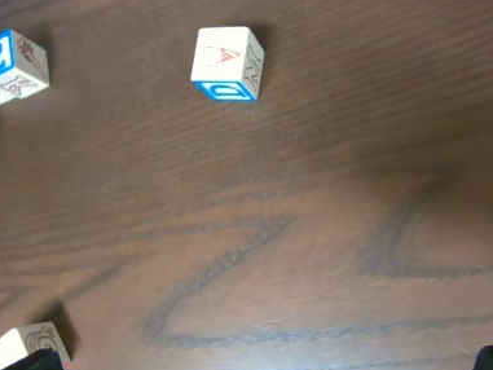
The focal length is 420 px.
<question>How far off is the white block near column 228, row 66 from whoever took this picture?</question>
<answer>Its depth is about 22.3cm.</answer>
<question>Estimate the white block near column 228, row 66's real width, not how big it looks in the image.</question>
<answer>3.9cm or so.</answer>
